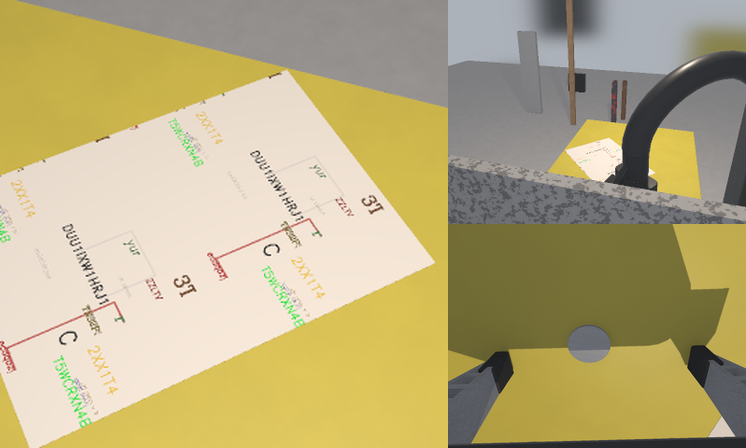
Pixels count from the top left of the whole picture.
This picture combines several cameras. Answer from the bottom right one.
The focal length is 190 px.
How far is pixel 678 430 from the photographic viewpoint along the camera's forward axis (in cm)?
15.3

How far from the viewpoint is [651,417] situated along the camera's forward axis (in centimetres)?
14.6

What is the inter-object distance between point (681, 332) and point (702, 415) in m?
0.077

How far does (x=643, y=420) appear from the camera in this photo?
0.484ft

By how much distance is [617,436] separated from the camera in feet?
0.515

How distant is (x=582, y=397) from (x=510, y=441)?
0.080 meters

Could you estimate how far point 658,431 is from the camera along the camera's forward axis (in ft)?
0.505

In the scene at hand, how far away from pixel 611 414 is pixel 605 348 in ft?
0.197

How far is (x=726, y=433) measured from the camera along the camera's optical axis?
15.4cm

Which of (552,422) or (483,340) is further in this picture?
(552,422)

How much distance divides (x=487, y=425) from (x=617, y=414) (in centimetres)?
10.2

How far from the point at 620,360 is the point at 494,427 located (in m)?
0.116

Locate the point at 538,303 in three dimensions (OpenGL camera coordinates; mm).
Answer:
(-31, 17, -103)

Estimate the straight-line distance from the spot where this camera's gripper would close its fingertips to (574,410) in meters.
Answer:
0.051

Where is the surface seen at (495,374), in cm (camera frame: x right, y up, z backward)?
(-5.3, -2.0, -10.1)

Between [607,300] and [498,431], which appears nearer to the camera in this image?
[607,300]

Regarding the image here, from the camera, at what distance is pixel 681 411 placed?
5.61 inches

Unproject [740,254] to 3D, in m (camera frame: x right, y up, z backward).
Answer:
(0.068, 0.039, -0.091)

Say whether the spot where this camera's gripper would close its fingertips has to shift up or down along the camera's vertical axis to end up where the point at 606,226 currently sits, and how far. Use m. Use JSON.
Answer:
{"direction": "up", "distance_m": 0.063}

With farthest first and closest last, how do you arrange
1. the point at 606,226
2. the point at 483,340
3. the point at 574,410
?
1. the point at 574,410
2. the point at 483,340
3. the point at 606,226

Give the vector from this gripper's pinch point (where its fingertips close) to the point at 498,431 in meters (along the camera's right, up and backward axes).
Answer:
(-0.081, -0.062, -0.036)

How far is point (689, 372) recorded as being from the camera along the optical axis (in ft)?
0.410

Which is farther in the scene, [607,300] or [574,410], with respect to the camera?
[574,410]

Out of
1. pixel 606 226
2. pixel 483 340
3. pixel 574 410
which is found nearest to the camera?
pixel 606 226

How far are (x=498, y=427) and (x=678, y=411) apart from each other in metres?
0.140

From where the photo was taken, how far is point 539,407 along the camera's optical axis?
0.462ft
